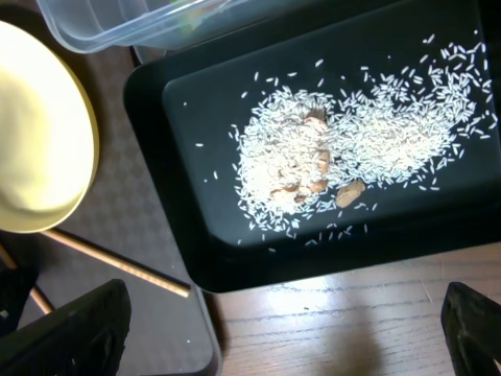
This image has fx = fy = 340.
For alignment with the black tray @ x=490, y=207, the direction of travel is right.
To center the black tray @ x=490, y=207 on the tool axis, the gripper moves 16.2 cm right and 5.3 cm down.
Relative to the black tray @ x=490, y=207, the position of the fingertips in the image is lower.
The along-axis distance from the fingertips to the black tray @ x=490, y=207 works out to 16.3 cm.
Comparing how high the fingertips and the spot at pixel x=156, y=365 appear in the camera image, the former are higher.
